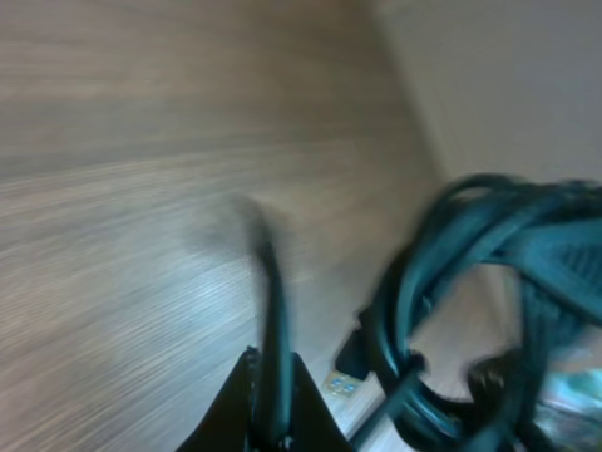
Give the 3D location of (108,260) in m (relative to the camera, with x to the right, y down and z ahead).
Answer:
(-0.130, 0.023, 0.266)

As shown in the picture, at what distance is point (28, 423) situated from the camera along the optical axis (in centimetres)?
20.6

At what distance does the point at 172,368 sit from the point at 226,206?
0.475 feet

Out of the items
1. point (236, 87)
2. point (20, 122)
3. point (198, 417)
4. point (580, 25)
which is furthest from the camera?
point (580, 25)

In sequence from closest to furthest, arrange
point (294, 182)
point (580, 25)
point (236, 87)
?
point (236, 87), point (294, 182), point (580, 25)

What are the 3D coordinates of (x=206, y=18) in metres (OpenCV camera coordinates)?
(-0.099, -0.215, 0.414)

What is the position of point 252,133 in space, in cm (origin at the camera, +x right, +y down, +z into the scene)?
(-5.1, -9.5, 41.8)

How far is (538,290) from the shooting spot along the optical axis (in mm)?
176

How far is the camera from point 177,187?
1.071ft

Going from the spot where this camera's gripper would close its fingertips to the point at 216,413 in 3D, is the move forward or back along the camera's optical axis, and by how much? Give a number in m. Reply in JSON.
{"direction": "back", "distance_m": 0.032}

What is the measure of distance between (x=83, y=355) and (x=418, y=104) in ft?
2.493

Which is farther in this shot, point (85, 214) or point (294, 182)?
point (294, 182)

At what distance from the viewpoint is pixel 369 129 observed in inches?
24.65

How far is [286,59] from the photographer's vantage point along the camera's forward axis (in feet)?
1.668

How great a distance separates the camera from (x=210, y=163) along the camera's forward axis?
360 mm

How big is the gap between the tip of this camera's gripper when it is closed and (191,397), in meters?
0.219

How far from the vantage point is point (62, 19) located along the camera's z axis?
290 mm

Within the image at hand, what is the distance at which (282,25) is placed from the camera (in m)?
0.525

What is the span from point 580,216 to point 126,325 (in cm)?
25.7

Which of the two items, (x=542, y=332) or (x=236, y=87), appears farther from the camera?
(x=236, y=87)

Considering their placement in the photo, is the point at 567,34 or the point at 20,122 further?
the point at 567,34

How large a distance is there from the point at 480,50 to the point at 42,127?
736 millimetres

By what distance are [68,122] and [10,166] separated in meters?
0.053

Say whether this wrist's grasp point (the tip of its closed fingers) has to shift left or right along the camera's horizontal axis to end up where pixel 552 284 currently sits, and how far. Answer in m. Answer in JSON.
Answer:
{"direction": "right", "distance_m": 0.110}

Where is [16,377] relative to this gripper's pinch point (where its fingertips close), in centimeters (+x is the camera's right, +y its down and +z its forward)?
(-14.6, 4.8, 11.3)

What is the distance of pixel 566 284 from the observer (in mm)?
172

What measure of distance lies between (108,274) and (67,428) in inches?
3.68
